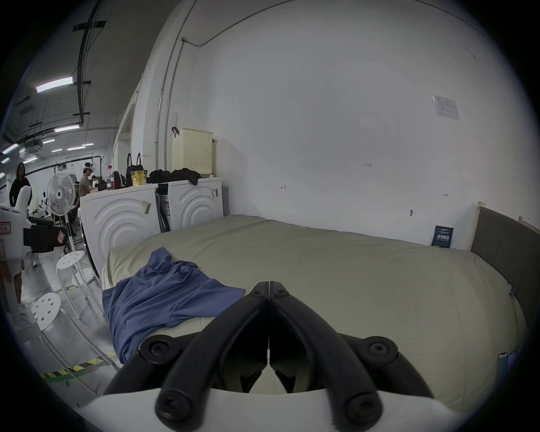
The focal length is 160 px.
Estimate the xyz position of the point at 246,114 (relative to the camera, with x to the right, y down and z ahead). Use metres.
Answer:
(-0.233, -0.987, 1.348)

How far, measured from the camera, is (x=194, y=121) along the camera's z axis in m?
1.79

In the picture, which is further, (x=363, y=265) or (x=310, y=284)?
(x=363, y=265)

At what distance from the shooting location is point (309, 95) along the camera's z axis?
3.295ft

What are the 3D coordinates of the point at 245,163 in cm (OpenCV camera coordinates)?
(-24.0, -50.7, 146.8)

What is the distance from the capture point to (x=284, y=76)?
105.6 cm

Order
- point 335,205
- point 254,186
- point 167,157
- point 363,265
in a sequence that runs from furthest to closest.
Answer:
point 167,157, point 254,186, point 335,205, point 363,265

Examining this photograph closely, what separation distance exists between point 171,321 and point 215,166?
5.467 feet

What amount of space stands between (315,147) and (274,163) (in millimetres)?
380

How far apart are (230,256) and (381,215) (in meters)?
1.00

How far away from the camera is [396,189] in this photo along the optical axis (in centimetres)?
84.3

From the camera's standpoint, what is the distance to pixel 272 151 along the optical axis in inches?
50.76

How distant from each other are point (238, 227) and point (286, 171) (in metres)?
0.59

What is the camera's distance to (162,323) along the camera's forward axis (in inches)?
11.61

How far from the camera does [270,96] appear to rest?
117.6cm

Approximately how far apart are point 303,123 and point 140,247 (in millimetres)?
1396

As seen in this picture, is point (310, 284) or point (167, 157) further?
point (167, 157)

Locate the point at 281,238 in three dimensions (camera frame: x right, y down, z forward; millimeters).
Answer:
(63, 129, 916)

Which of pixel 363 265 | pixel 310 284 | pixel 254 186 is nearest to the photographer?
pixel 310 284

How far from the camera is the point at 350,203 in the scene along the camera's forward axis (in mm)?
1042

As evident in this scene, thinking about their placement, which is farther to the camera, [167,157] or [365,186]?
[167,157]

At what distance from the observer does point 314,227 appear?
48.23 inches

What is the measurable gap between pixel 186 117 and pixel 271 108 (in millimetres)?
1399
